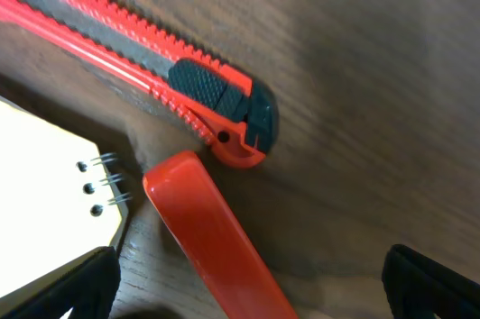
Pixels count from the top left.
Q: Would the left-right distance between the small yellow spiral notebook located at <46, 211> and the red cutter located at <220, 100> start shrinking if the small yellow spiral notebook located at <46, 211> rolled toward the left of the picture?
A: no
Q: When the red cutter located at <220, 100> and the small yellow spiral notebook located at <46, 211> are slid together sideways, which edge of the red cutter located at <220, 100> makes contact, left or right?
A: left
